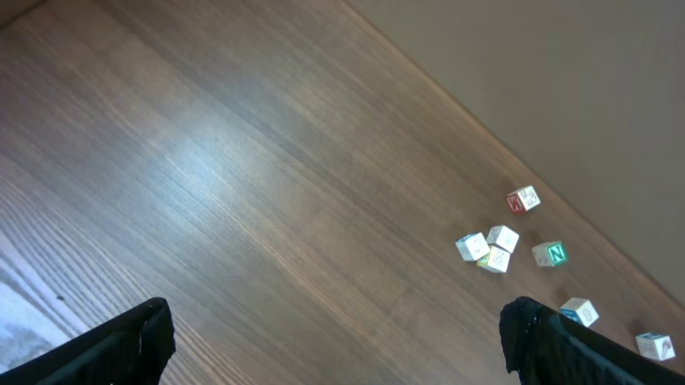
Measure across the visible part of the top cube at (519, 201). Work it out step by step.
Physical size ≈ 4.1 cm
Opposite edges: (509, 206), (535, 194)
Size in pixels = √((535 − 509)² + (206 − 194)²) = 29 px
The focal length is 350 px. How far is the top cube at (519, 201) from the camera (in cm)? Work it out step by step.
Distance from the camera = focal length × physical size / size in pixels = 350 × 4.1 / 29 = 49.5 cm
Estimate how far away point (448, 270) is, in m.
0.507
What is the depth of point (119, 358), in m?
0.073
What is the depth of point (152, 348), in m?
0.086
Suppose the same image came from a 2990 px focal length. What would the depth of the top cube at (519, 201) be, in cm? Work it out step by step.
Distance from the camera = focal length × physical size / size in pixels = 2990 × 4.1 / 29 = 422.7 cm
